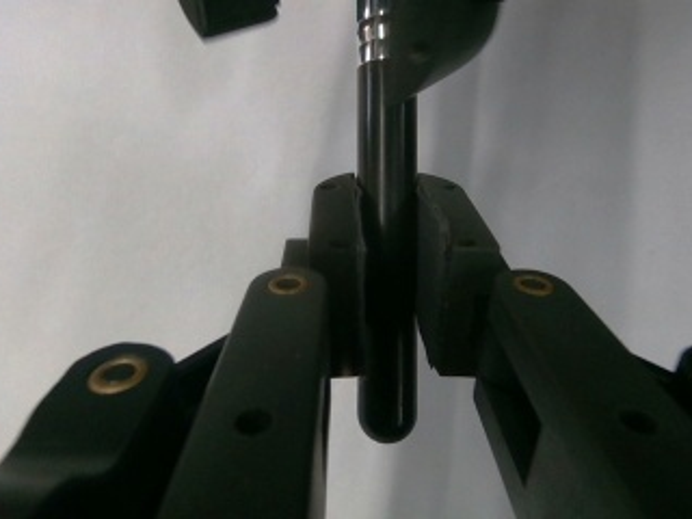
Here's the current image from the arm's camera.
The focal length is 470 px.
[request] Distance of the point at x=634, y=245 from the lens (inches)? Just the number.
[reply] 5.7
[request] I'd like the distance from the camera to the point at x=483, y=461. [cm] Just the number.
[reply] 13.5
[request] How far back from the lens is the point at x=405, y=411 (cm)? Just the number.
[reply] 10.4
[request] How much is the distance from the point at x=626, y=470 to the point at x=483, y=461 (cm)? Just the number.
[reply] 9.7
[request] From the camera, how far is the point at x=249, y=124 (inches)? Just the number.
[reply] 6.6
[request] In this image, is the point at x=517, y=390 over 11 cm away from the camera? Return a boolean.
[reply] False
